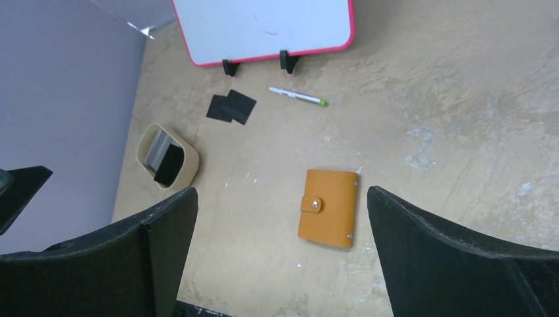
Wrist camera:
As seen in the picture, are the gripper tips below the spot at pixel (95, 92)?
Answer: Yes.
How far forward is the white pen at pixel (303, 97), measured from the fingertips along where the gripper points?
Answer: The forward distance from the fingertips along the tool axis to the white pen at pixel (303, 97) is 307 millimetres.
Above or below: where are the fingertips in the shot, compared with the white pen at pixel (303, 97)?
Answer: The fingertips appear below the white pen at pixel (303, 97) in the shot.
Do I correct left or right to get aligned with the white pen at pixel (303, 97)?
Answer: Aligning the TCP with the white pen at pixel (303, 97) requires a shift to the right.
